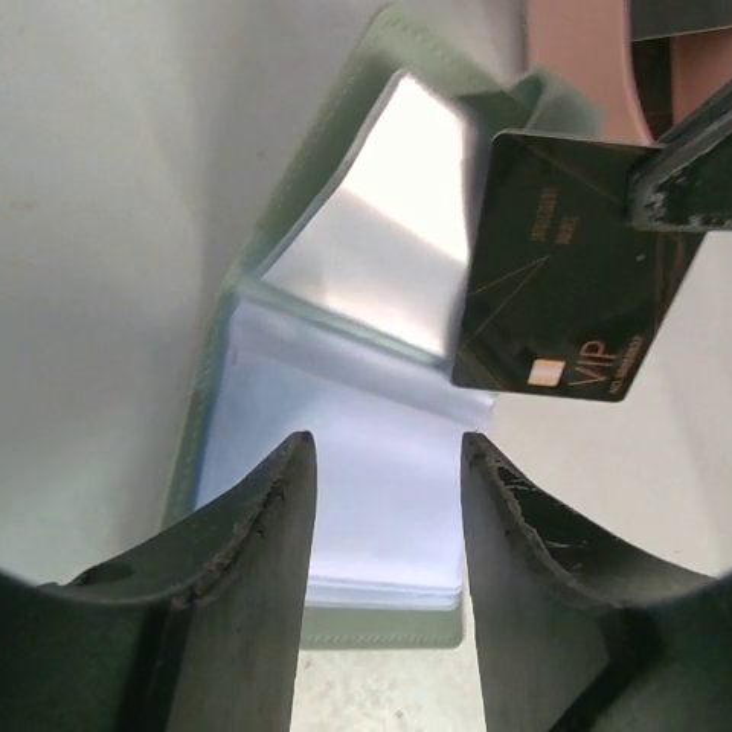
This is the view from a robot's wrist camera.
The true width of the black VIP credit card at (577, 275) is 5.3 cm.
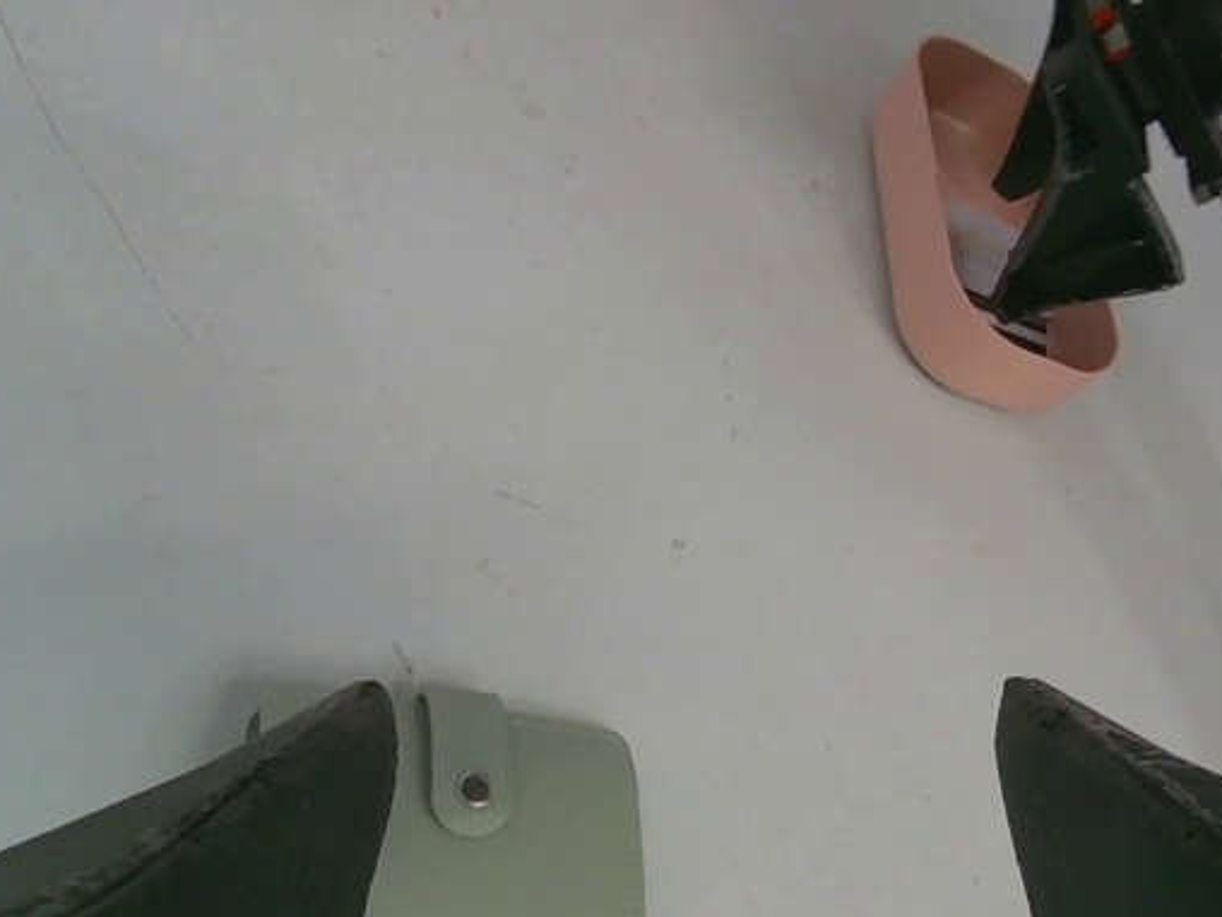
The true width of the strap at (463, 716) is 2.0 cm.
